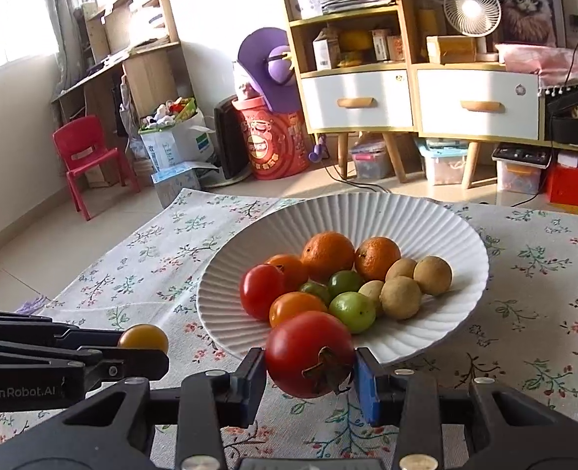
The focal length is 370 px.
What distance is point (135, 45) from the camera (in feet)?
4.945

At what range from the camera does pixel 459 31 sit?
0.939 m

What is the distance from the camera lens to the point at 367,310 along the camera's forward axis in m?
0.213

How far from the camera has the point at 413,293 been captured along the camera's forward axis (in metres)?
0.214

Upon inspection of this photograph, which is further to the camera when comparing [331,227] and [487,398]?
[331,227]

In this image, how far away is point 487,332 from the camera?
8.60 inches

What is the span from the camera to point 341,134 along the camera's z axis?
4.052ft

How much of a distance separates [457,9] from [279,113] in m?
0.733

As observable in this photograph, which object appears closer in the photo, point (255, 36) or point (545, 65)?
point (545, 65)

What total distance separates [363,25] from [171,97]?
43.64 inches

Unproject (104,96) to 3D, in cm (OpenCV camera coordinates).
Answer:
(-108.5, -83.4, 187.6)

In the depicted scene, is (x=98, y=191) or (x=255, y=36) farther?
(x=98, y=191)

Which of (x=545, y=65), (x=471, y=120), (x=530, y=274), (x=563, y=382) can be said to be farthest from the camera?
(x=471, y=120)

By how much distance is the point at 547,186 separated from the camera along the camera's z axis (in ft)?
3.085

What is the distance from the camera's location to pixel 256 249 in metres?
0.316

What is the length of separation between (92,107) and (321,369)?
2327 mm

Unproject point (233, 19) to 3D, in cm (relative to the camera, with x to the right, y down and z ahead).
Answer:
(-25.6, -97.7, 145.1)

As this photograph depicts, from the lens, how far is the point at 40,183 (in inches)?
80.40

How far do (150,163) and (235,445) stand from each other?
177.2 cm

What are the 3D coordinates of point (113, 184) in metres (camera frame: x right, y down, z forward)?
(-1.101, -0.336, 2.127)

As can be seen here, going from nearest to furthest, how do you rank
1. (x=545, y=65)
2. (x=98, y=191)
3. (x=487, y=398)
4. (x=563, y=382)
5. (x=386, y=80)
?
1. (x=487, y=398)
2. (x=563, y=382)
3. (x=545, y=65)
4. (x=386, y=80)
5. (x=98, y=191)

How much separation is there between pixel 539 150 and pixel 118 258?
1110 mm

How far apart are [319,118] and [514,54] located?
67.3cm
